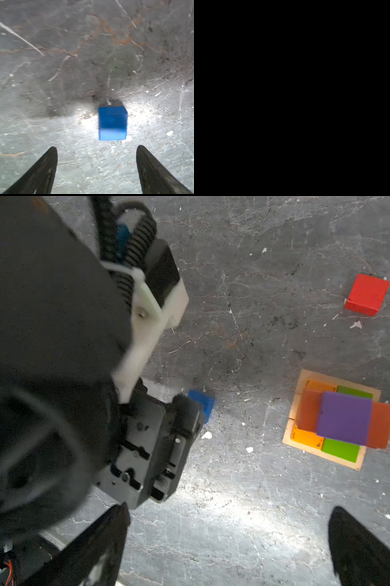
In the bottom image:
Question: Q: how far are the fingertips from the loose red cube near (366, 294)? Write numbers in words.
Answer: Nine inches.

Question: Q: how far are the fingertips from the tower near (336, 420)? Write numbers in words.
Answer: Four inches.

